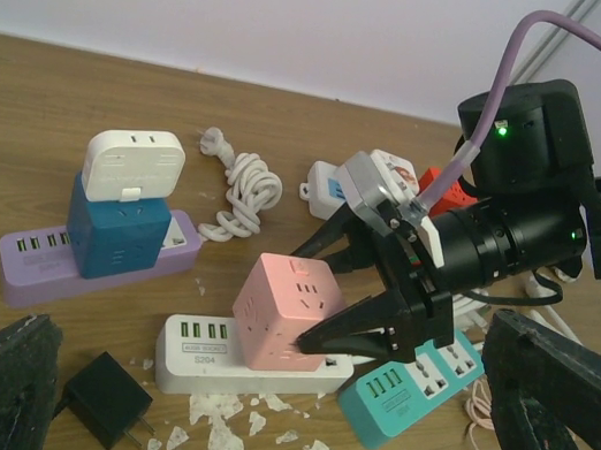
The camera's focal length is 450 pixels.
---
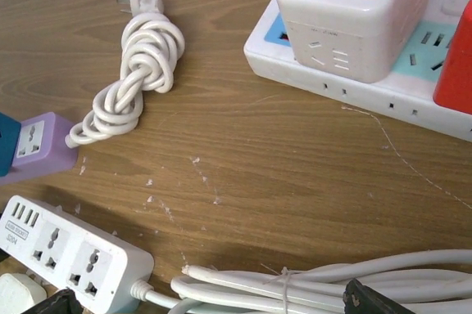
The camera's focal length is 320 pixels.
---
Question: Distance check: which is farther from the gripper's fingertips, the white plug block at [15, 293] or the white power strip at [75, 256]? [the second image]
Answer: the white plug block

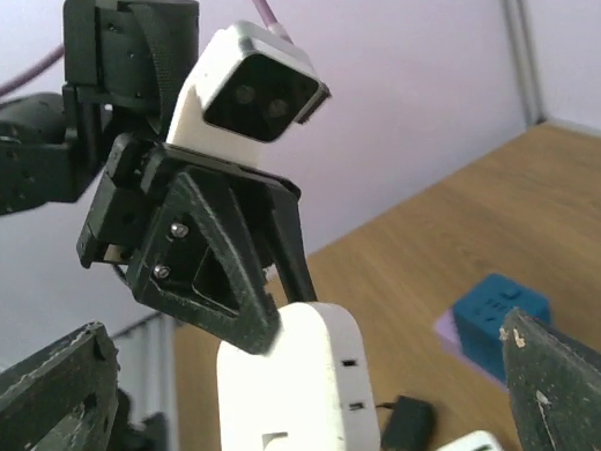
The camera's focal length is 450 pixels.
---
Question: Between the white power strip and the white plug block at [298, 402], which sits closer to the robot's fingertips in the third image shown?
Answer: the white plug block

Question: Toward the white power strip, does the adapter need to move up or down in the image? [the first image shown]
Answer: down

